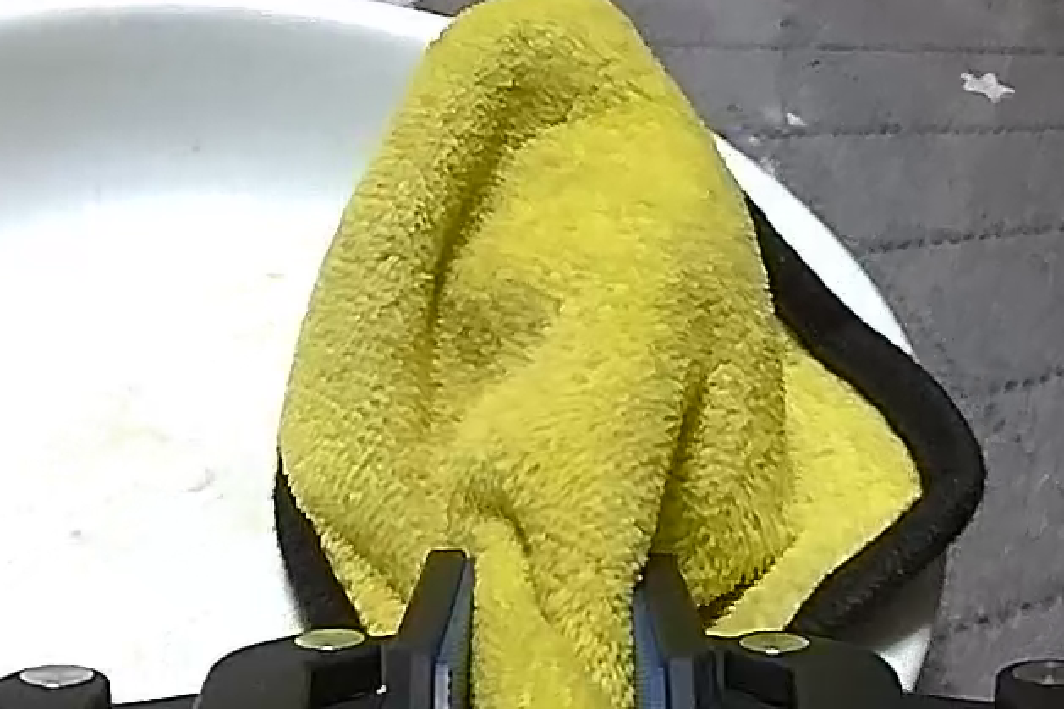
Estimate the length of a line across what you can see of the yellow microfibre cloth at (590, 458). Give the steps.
Physical size ≈ 7.8 cm
Edge pixels: (289, 486), (894, 431)
Size in the image = √((894 - 289)² + (486 - 431)²) = 607 px
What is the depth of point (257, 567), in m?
0.188
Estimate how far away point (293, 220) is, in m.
0.257
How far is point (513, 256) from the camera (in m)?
0.162
